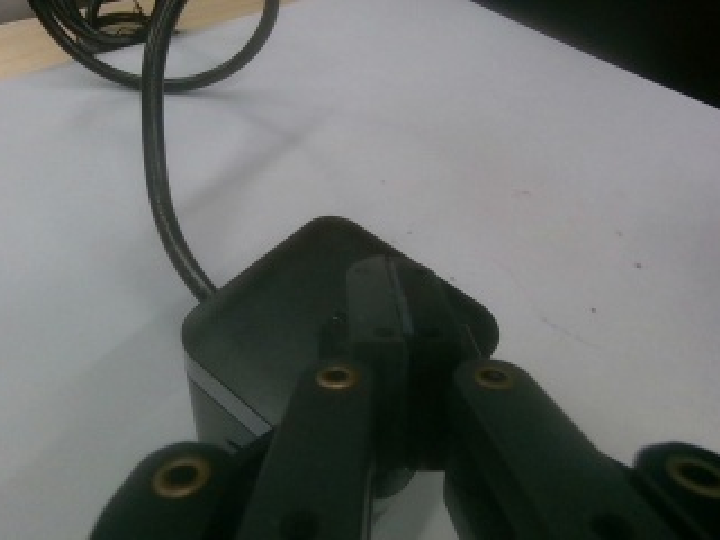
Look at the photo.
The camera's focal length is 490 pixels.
The scene depth at the spot at [471, 460] is 7 cm.
The camera's distance to the spot at [12, 192] comes out to 19 cm.
The spot at [595, 106] is at a depth of 35 cm.
Between the spot at [68, 165] and the spot at [113, 430], the lens is nearest to the spot at [113, 430].
The camera is separated from the spot at [718, 514] by 5 cm.
Measured from the camera, the spot at [689, 388] is 20 cm away.
A string stretched from the spot at [718, 514] to the spot at [595, 106] would measure 35 cm.
